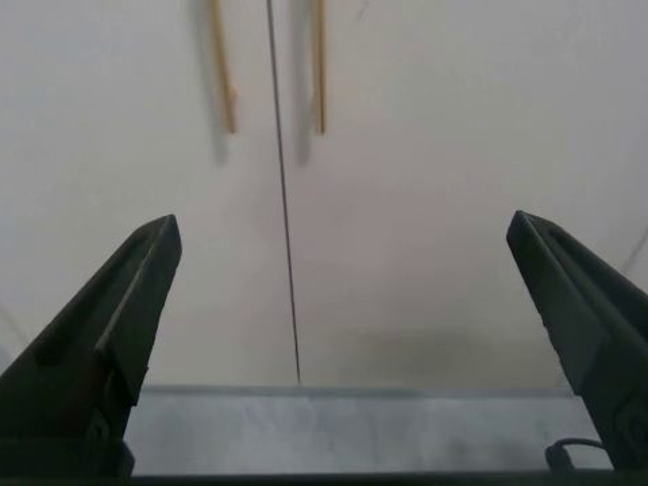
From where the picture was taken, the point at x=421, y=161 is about 425 millimeters away.
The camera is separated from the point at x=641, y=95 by 386 millimeters.
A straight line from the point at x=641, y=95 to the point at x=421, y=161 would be 197 millimeters long.
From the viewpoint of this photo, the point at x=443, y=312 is 580 millimeters away.
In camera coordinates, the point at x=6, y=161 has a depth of 411 millimeters.
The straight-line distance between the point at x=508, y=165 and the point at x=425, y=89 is 120 millimeters.
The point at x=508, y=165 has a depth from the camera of 430 millimeters.
